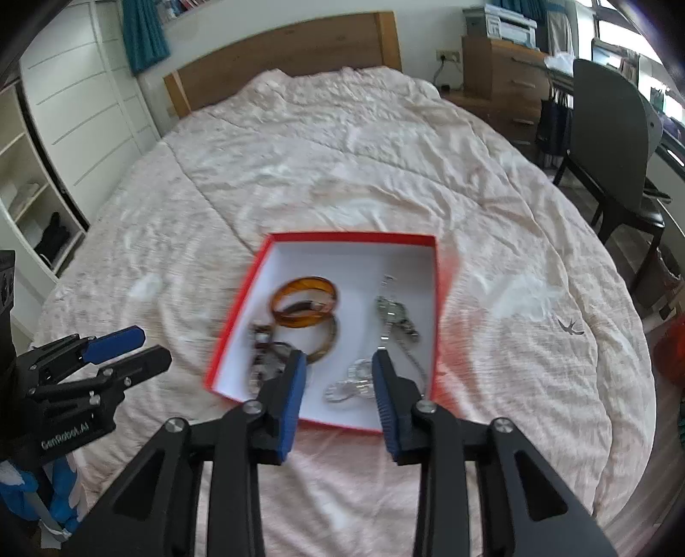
What distance separates point [290, 226] from the camera? Write numbers in words.
thirty-eight centimetres
Estimate the camera's range to point [236, 135]. Write numbers in words.
seventy-nine centimetres
Find the depth of point [180, 349]. Write numbers in words.
twenty-eight centimetres
From where this photo was taken, how far away is point [189, 344]? Write numbers in words.
twenty-eight centimetres
Find the real distance, not the image one, between point [456, 499] and point [298, 468]. Write numbers in words.
seventeen centimetres
